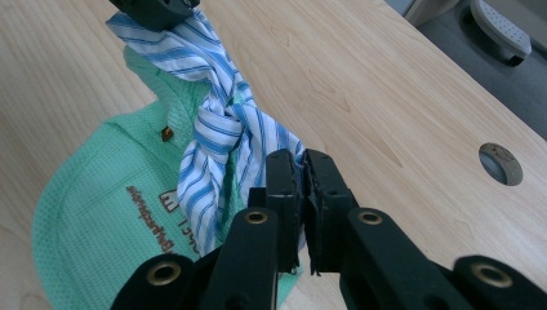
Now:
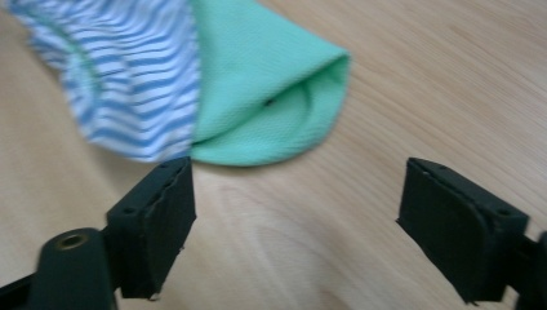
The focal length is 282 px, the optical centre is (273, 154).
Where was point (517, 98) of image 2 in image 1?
out of view
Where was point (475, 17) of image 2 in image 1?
[420, 219]
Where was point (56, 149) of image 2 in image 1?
out of view
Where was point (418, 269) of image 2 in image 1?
out of view
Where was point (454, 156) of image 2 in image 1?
out of view
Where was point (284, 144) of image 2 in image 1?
out of view
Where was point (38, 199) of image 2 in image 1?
out of view
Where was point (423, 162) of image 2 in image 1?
on the gripper
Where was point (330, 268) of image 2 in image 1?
out of view
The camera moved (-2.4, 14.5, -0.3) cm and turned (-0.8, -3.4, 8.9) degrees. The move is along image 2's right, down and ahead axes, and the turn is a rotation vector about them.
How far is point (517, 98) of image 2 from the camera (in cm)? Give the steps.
Match in image 1: out of view, so can't triangulate
Estimated depth ≈ 19.2 cm
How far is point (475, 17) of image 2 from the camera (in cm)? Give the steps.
Match in image 1: (420, 219)
Lens distortion: small
With the camera's turn undone = (420, 219) rotated by (0.8, 3.4, -8.9) degrees = (450, 191)
Parallax in y = 191 - 17 = 174 px
Pixels from centre = 191 - 154 = 37 px
Depth = (focal length × move down - pixels from centre × move ahead) / parallax = (282 × 14.5 - 37 × (-0.3)) / 174 = (4089 - (-11.1)) / 174 = 4100.1 / 174 = 23.6 cm
